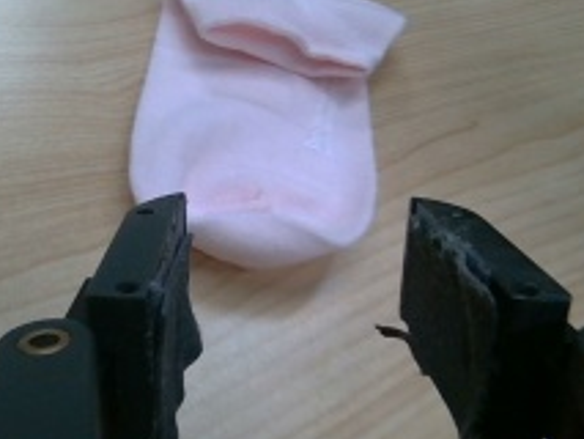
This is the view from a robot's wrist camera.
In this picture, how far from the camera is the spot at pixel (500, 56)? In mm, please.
296 mm
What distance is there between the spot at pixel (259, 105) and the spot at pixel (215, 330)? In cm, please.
8.4 cm
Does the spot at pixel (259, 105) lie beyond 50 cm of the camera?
No
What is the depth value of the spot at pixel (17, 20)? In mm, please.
186 mm
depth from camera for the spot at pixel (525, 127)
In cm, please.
26.4 cm
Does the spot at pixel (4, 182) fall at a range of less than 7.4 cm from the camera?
No
